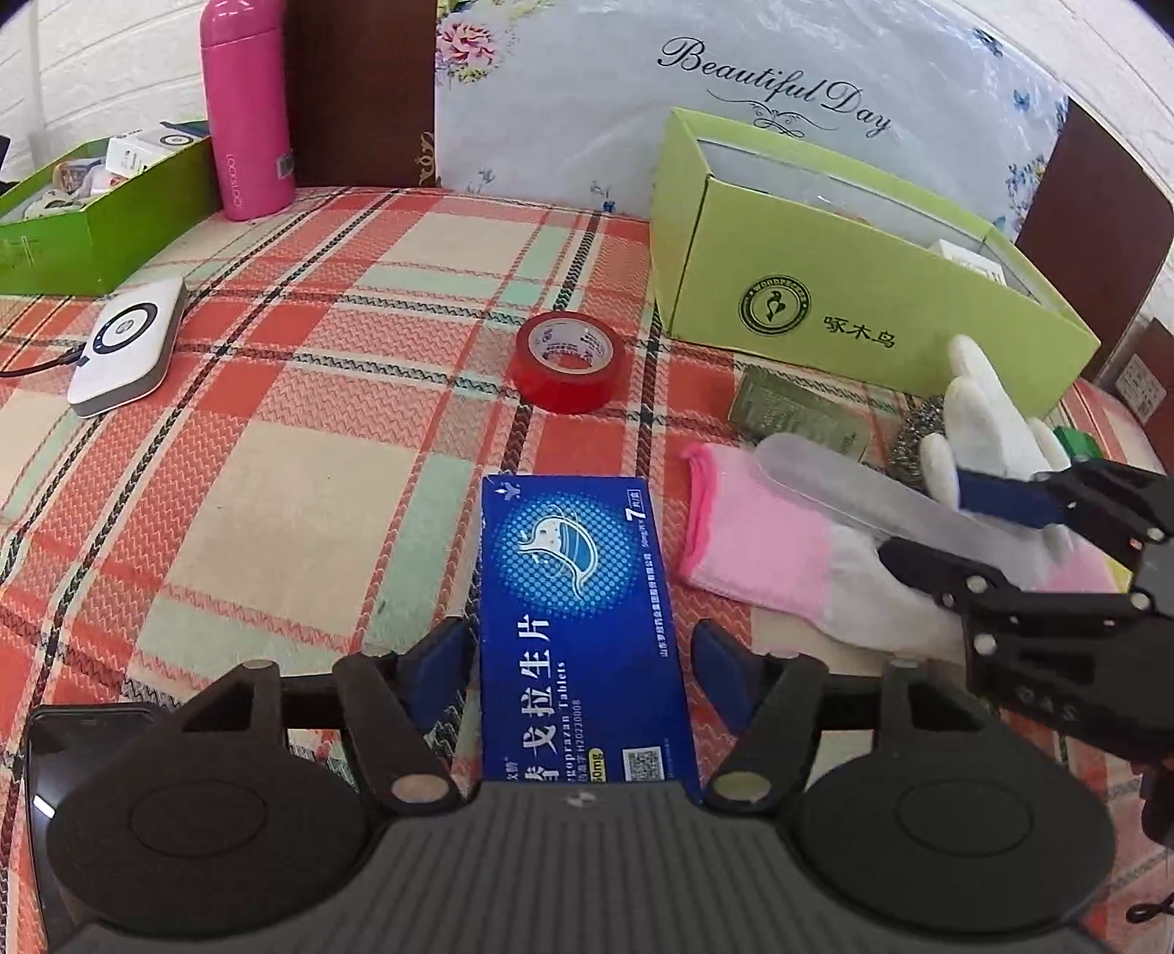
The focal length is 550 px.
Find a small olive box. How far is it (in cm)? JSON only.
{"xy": [800, 415], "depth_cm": 22.1}
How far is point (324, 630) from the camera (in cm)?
15.3
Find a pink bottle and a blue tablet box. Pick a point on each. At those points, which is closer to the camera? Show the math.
Pink bottle: pixel (246, 111), depth: about 26.3 cm
Blue tablet box: pixel (580, 624), depth: about 14.0 cm
Comparison: 14.0 < 26.3
Answer: blue tablet box
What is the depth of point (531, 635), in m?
0.137
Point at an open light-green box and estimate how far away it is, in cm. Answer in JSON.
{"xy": [844, 294], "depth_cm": 22.6}
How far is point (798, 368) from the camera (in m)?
0.264
